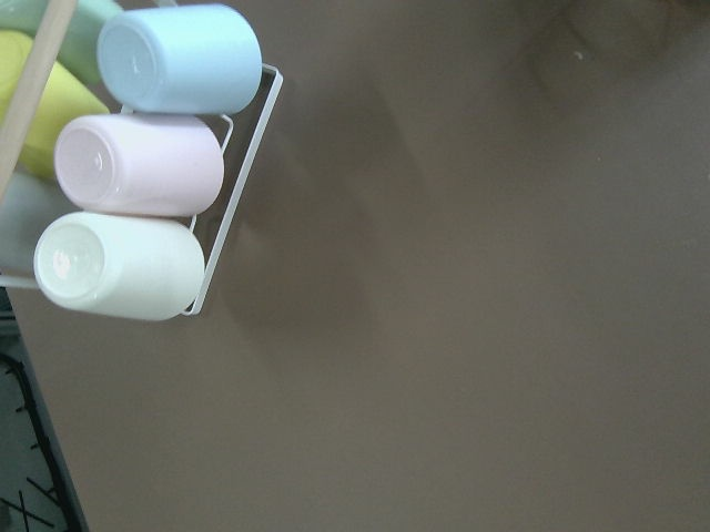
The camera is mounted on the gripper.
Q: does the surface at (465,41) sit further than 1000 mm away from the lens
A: no
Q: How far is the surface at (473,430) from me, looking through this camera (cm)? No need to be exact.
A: 40 cm or so.
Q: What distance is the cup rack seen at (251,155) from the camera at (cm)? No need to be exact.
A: Around 41 cm.
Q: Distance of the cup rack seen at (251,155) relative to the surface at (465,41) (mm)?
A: Roughly 195 mm in a straight line.
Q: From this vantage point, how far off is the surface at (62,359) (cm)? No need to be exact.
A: I'd say 42 cm.
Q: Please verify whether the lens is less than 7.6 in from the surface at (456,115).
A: no
